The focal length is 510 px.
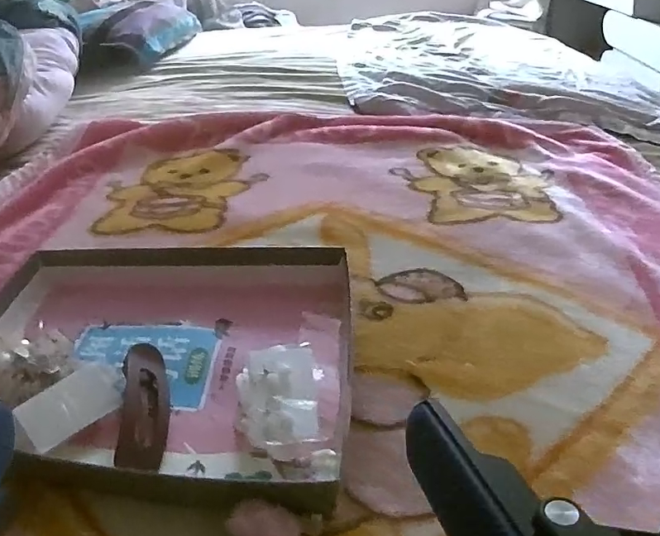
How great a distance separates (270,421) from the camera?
278mm

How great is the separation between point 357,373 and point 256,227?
224 mm

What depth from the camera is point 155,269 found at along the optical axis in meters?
0.442

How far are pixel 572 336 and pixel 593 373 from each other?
0.042 metres

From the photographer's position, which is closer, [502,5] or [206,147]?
[206,147]

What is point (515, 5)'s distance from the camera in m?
2.395

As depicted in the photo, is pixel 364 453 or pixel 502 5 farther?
pixel 502 5

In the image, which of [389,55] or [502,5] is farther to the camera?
[502,5]

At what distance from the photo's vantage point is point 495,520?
82mm

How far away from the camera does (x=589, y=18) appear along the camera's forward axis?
82.60 inches

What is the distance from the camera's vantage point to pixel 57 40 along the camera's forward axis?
0.949 metres

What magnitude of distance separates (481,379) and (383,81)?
73.4 cm

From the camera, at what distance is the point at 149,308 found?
0.420 m

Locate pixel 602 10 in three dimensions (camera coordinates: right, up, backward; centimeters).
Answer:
(140.3, 119.7, -198.1)

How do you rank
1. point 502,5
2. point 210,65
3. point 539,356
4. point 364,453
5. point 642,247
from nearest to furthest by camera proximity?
point 364,453 → point 539,356 → point 642,247 → point 210,65 → point 502,5

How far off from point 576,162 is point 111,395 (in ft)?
2.146

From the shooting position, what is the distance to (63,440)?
0.286 meters

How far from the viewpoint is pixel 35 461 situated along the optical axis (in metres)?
0.249

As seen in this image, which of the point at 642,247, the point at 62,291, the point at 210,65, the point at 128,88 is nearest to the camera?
the point at 62,291

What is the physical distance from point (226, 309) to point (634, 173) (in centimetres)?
60.8

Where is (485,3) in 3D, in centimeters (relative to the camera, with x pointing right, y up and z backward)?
(96.1, 145.6, -251.9)

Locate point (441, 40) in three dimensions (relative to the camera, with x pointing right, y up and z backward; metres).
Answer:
(0.351, 0.645, -1.353)

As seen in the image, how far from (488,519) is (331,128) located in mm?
692
